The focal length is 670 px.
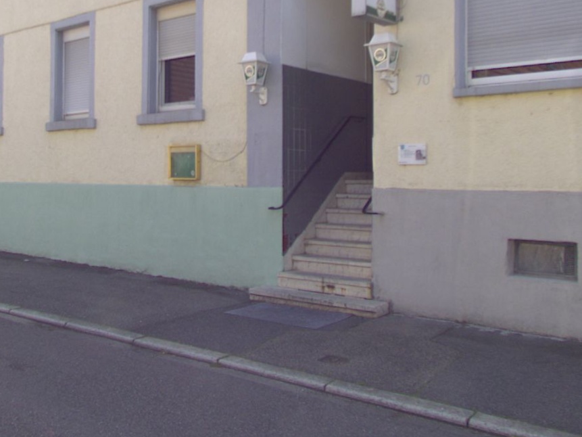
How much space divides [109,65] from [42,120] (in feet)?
6.17

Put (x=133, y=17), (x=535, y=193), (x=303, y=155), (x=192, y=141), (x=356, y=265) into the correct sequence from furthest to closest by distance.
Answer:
(x=133, y=17), (x=192, y=141), (x=303, y=155), (x=356, y=265), (x=535, y=193)

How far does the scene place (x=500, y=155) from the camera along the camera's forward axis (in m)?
6.76

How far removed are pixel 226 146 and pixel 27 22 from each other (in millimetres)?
5066

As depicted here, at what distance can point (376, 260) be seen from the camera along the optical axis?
789cm

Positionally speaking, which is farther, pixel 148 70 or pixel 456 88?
pixel 148 70

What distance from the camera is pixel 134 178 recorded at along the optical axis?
9566 millimetres

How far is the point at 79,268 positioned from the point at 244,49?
165 inches

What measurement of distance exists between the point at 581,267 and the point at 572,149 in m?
1.01

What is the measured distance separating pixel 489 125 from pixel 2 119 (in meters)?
8.58

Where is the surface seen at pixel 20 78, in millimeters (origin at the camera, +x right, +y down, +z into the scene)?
(-4749, -2380, 11174)

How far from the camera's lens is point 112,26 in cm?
974

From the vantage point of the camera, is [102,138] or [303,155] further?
[102,138]

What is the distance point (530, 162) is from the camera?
662 cm

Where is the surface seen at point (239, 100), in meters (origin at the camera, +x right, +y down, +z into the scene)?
(-0.65, -1.44, 8.42)

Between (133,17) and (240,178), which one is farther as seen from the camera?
(133,17)

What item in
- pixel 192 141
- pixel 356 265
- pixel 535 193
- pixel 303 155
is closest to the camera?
pixel 535 193

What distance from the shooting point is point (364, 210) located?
8784mm

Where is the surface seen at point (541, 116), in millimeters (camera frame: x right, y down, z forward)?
(2228, -912, 6531)

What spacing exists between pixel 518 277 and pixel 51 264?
22.9 ft

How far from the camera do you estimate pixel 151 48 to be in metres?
9.33

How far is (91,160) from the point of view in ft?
33.2

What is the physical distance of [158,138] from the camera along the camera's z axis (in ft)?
30.3
